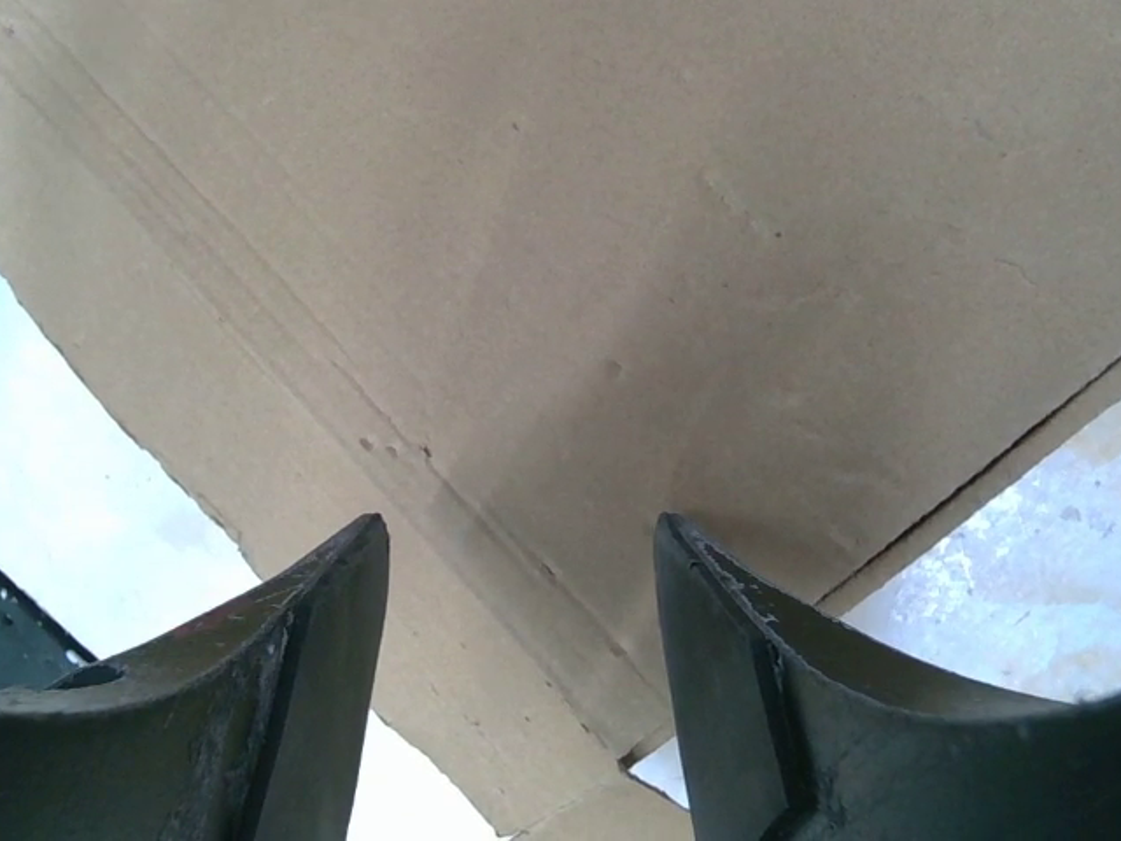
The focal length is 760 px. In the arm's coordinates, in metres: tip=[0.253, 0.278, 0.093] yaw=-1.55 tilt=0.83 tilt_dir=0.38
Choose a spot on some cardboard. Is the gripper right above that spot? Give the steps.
Cardboard: pixel (512, 272)
Spot straight below the gripper: (548, 513)
Error right in the image ~ -0.007 m
Error up in the image ~ 0.051 m
Image right, in the arm's axes = (cos(yaw), sin(yaw)) = (cos(-1.55), sin(-1.55)) = (0.021, -1.000)
Image up, in the arm's axes = (-sin(yaw), cos(yaw)) = (1.000, 0.021)
Move = error right * image right + error up * image up = -0.007 * (0.021, -1.000) + 0.051 * (1.000, 0.021) = (0.051, 0.008) m
Goal = tip + move = (0.253, 0.278) + (0.051, 0.008) = (0.304, 0.286) m
Length of the move = sqrt(0.051**2 + 0.008**2) = 0.052 m
Lined up (within 0.02 m)? 0.052 >= 0.02, so no
